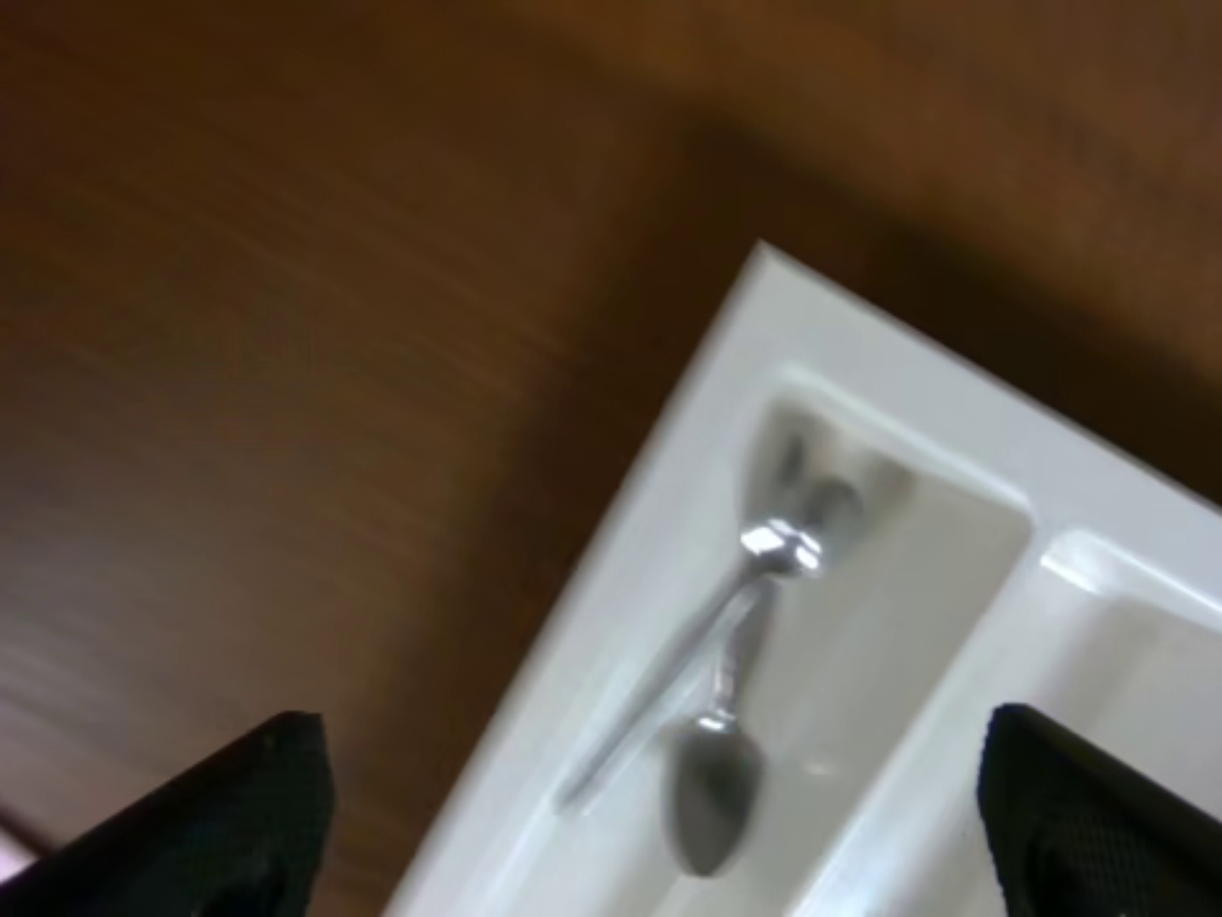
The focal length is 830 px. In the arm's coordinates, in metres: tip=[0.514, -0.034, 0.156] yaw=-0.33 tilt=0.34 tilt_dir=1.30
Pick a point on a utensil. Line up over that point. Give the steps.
Utensil: pixel (714, 765)
Where the gripper would land: (667, 539)
Gap right in the image ≈ 0.016 m
Gap up in the image ≈ -0.082 m
Image right, in the arm's axes = (cos(yaw), sin(yaw)) = (cos(-0.33), sin(-0.33)) = (0.946, -0.324)
Image up, in the arm's axes = (-sin(yaw), cos(yaw)) = (0.324, 0.946)
Move = gap right × image right + gap up × image up = 0.016 × (0.946, -0.324) + (-0.082) × (0.324, 0.946) = (-0.011, -0.083) m
Goal = tip + move = (0.514, -0.034) + (-0.011, -0.083) = (0.503, -0.117) m
Length of the move = √((-0.011)² + (-0.083)²) = 0.084 m
Lined up to begin with (within 0.02 m)? 0.084 ≥ 0.02, so no
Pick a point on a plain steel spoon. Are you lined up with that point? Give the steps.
Plain steel spoon: pixel (798, 543)
Where the gripper would land: (667, 539)
Gap right in the image ≈ 0.040 m
Gap up in the image ≈ -0.009 m
Image right, in the arm's axes = (cos(yaw), sin(yaw)) = (cos(-0.33), sin(-0.33)) = (0.946, -0.324)
Image up, in the arm's axes = (-sin(yaw), cos(yaw)) = (0.324, 0.946)
Move = gap right × image right + gap up × image up = 0.040 × (0.946, -0.324) + (-0.009) × (0.324, 0.946) = (0.035, -0.021) m
Goal = tip + move = (0.514, -0.034) + (0.035, -0.021) = (0.549, -0.055) m
Length of the move = √(0.035² + (-0.021)²) = 0.041 m
Lined up (within 0.02 m)? 0.041 ≥ 0.02, so no
